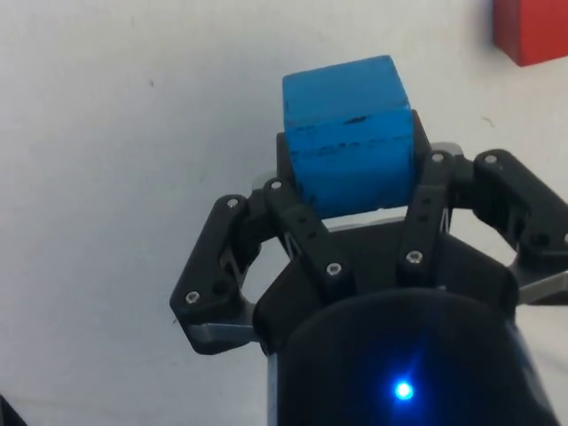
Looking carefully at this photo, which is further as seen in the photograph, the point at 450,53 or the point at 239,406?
the point at 239,406

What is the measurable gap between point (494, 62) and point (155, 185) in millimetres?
279

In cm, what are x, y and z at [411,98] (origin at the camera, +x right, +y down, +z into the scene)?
(9.5, -9.4, 41.1)

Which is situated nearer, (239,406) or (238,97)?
(238,97)

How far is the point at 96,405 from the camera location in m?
0.626

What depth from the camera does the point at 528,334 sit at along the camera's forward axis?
1.871ft

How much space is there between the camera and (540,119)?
1.388 ft

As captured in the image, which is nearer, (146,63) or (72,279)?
(146,63)

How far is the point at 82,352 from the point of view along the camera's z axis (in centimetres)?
57.2

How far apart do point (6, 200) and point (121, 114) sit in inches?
5.23

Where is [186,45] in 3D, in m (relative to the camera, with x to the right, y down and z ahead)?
(-0.069, -0.124, 0.381)

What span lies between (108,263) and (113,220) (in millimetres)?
50

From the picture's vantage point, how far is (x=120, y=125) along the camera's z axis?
1.367 ft

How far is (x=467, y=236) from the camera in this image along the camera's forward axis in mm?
490

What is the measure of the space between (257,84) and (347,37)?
72 mm

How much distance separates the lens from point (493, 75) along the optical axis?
401mm

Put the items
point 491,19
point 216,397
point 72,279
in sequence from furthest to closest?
point 216,397
point 72,279
point 491,19

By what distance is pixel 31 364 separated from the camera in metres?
0.581

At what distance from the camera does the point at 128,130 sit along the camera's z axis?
0.419 m

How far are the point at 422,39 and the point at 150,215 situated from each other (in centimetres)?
26.0

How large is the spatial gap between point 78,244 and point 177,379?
204mm

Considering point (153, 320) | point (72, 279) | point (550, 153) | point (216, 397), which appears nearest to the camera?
point (550, 153)

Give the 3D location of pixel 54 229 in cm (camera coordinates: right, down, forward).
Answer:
(-20.1, 0.6, 47.4)
